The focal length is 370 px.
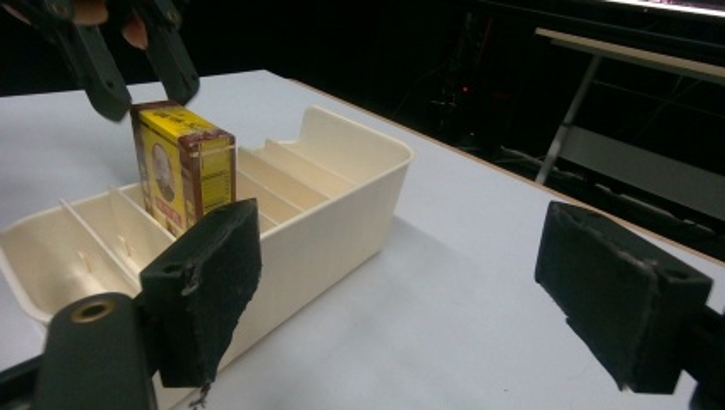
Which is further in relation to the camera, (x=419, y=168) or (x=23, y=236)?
(x=419, y=168)

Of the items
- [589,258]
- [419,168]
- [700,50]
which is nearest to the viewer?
[589,258]

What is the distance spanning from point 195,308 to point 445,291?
0.838ft

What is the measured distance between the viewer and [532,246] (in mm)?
363

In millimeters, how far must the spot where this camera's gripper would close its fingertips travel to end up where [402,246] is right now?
225

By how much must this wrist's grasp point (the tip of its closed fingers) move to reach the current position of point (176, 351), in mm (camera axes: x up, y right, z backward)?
(-19, -41, 48)

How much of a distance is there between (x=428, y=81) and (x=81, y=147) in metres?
1.842

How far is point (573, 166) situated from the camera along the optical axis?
202.3 centimetres

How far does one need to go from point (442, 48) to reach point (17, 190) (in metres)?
1.970

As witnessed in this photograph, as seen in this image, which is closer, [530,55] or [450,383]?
[450,383]

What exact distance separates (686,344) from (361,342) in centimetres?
20.0

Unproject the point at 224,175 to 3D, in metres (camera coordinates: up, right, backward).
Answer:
(0.015, -0.069, -0.186)

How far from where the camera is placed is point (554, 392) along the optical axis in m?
0.233

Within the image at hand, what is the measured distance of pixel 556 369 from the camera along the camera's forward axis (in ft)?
0.810

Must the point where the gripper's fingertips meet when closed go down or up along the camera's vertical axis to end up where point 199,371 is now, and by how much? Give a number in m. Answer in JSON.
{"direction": "down", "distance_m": 0.023}

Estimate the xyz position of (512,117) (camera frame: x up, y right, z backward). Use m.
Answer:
(0.481, 0.824, -2.034)

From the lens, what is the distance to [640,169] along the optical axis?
5.737 feet

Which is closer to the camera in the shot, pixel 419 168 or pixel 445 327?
pixel 445 327

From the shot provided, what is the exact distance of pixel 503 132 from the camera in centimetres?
208.2

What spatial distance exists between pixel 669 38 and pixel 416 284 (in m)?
1.061

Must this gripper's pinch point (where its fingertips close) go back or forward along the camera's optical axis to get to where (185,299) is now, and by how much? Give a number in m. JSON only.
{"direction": "back", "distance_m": 0.051}

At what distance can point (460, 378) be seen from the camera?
232mm

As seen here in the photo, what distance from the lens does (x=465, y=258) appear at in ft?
1.093

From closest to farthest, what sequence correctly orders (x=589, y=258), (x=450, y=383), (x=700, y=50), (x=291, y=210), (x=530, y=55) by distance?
1. (x=589, y=258)
2. (x=450, y=383)
3. (x=291, y=210)
4. (x=700, y=50)
5. (x=530, y=55)

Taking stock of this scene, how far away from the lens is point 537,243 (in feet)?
1.215

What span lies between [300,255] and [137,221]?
0.109m

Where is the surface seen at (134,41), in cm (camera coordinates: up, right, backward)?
(9.8, -13.7, -22.1)
